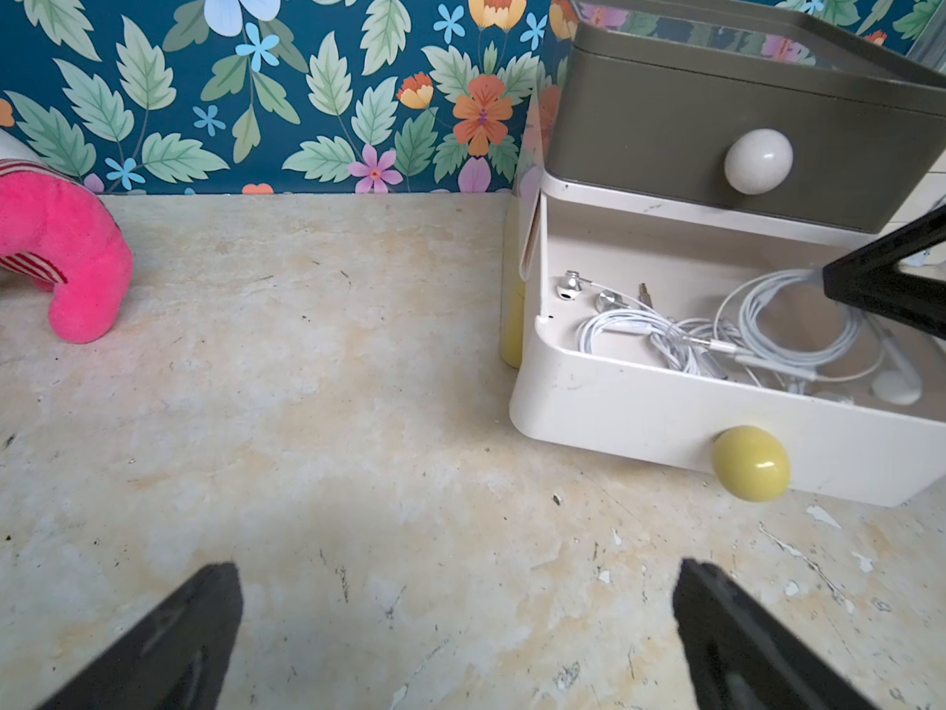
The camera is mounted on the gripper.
1. Which way, left or right, would I slide the gripper in a photo edit to move it toward the pale knob near <760, 157>?
[A] right [B] left
A
2. With pixel x growing to the right, is the gripper's x-coordinate larger or smaller than the pale knob near <760, 157>'s in the camera image?
[A] larger [B] smaller
B
3. If you crop this photo a little at a time from the bottom edge, which of the yellow knob near <750, 462> or the pale knob near <760, 157> gets cut off first?
[A] the pale knob [B] the yellow knob
B
